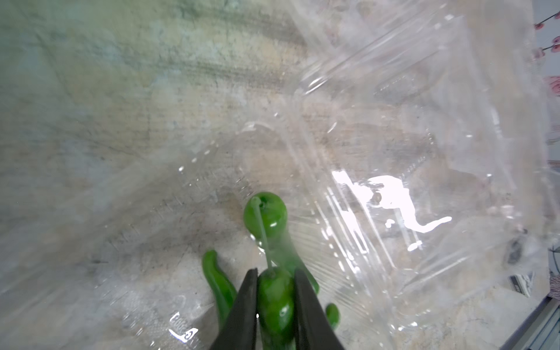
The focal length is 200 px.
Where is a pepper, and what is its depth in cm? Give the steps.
Position in the image: (222, 287)
Edges: (212, 290), (232, 284)
Apparent span = sqrt((232 - 212)^2 + (290 - 284)^2) = 21 px
Real span: about 1.2 cm
Distance = focal length * real span / apparent span = 200 * 1.2 / 21 = 11.4 cm
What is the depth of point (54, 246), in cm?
9.8
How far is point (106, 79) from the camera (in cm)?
10.8
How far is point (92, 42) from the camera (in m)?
0.106
